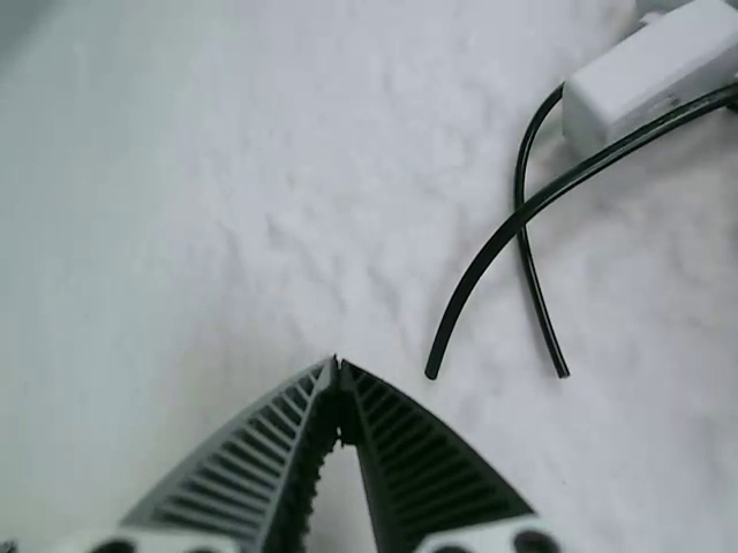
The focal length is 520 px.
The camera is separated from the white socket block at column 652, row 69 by 12.7 cm.
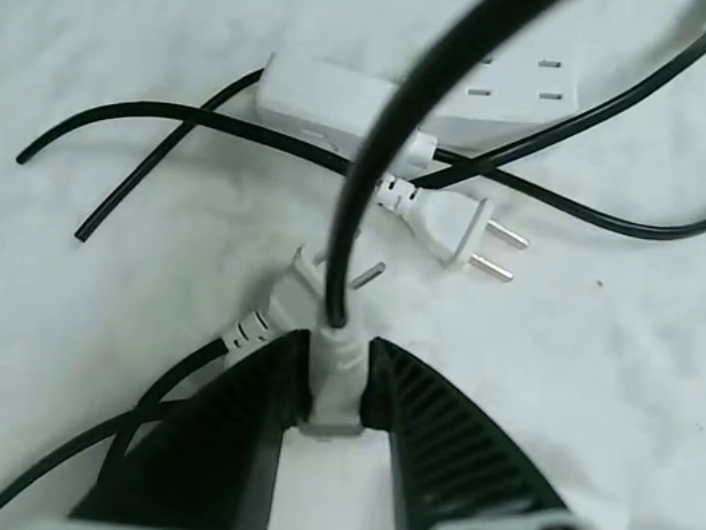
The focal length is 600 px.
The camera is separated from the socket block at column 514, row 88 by 19.3 cm.
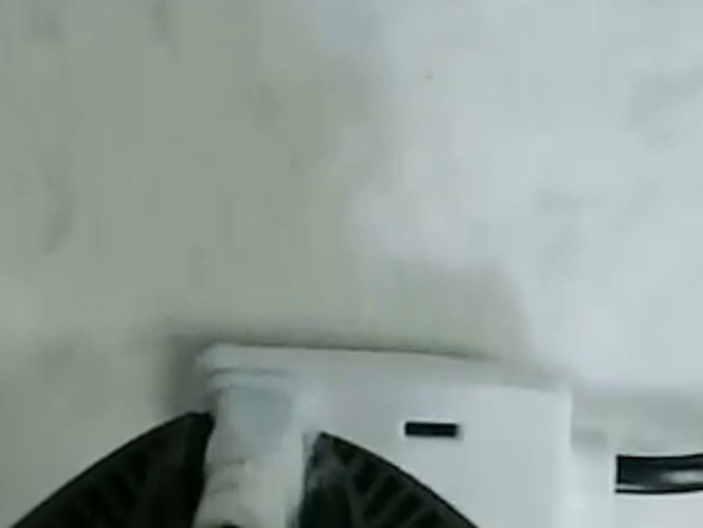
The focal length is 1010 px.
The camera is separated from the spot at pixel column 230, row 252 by 13.8 cm.
